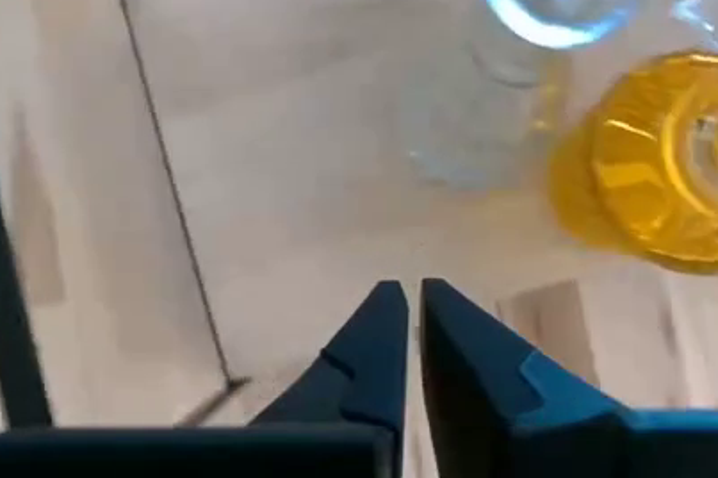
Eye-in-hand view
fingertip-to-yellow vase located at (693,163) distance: 10cm
